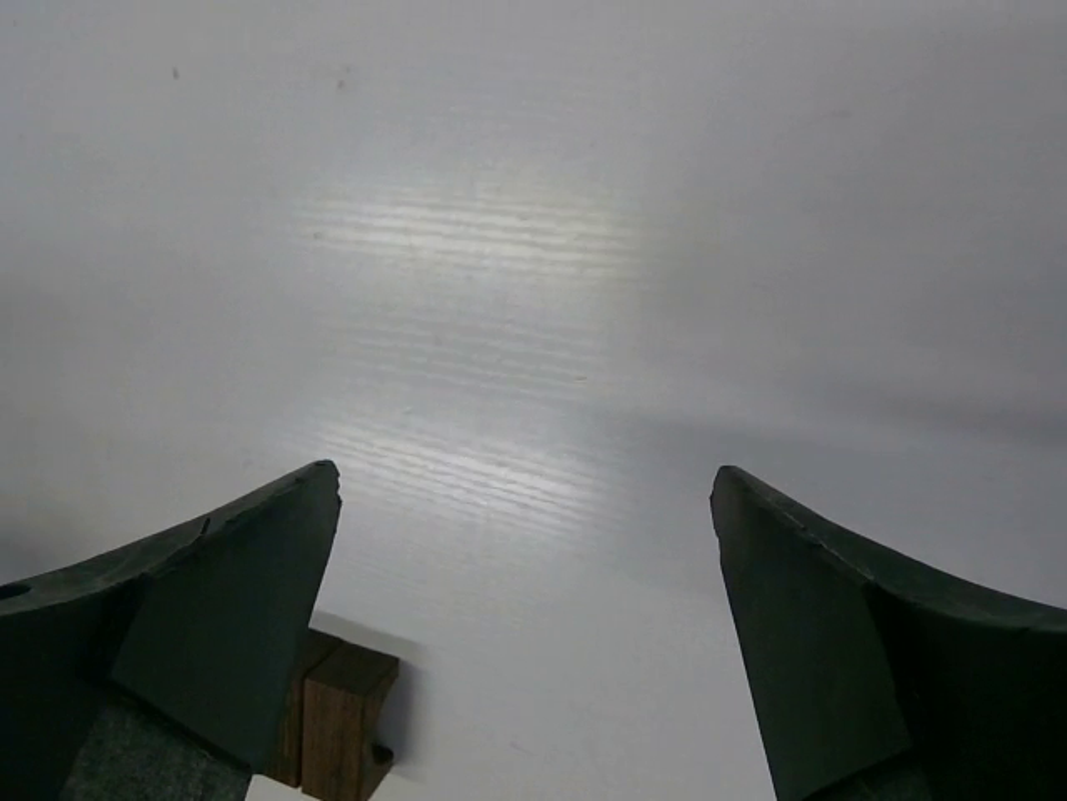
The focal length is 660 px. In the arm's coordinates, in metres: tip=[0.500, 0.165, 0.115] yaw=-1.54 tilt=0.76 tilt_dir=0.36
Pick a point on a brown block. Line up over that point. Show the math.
Brown block: at (342, 718)
Going straight down, the gripper lands at: (614, 405)
Offset right in the picture ≈ -0.107 m
Offset up in the picture ≈ -0.133 m
Picture right, in the arm's axes = (cos(yaw), sin(yaw)) = (cos(-1.54), sin(-1.54)) = (0.031, -1.000)
Picture up, in the arm's axes = (-sin(yaw), cos(yaw)) = (1.000, 0.031)
Move = offset right × picture right + offset up × picture up = -0.107 × (0.031, -1.000) + (-0.133) × (1.000, 0.031) = (-0.136, 0.103) m
Target = tip + move = (0.500, 0.165) + (-0.136, 0.103) = (0.364, 0.268) m
Length of the move = √((-0.136)² + 0.103²) = 0.171 m
Lined up before the move (within 0.02 m)? 0.171 ≥ 0.02, so no
